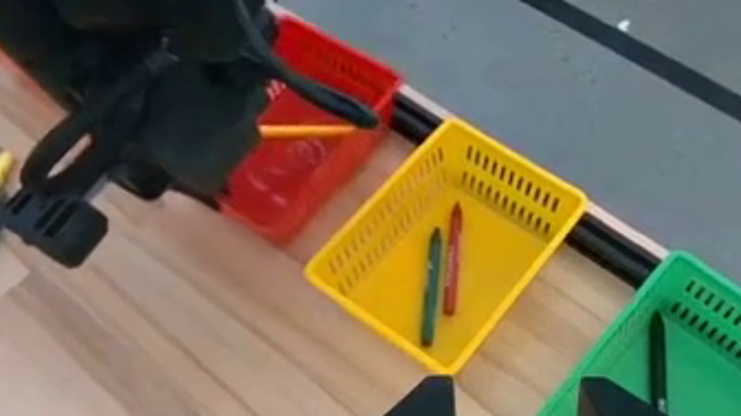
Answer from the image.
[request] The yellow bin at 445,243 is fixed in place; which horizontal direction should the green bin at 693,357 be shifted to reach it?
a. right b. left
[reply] b.
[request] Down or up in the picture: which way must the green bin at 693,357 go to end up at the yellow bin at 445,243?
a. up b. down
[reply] a.
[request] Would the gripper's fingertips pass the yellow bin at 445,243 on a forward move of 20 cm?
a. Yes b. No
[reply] b.
